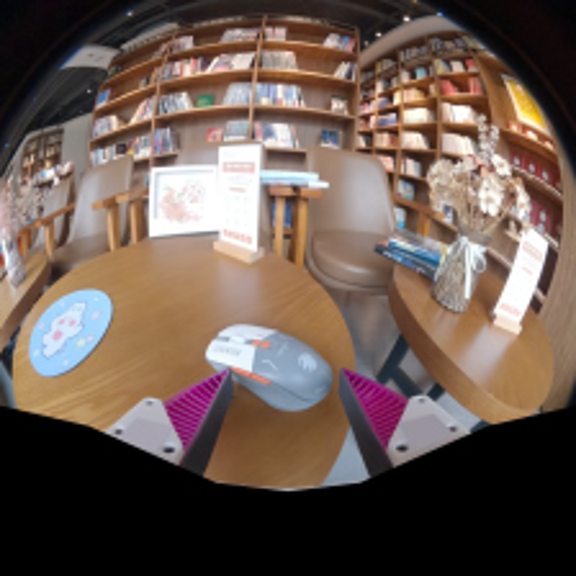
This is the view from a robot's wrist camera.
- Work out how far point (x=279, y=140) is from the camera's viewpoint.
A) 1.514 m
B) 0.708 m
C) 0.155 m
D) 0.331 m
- A) 1.514 m
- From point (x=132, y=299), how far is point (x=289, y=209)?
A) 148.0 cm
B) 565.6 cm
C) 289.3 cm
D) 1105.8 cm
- A) 148.0 cm
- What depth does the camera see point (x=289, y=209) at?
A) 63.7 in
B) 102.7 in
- A) 63.7 in
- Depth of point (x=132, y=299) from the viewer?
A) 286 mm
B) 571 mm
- A) 286 mm
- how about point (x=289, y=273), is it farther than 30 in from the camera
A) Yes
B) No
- B) No
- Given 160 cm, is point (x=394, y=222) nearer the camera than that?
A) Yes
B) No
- A) Yes
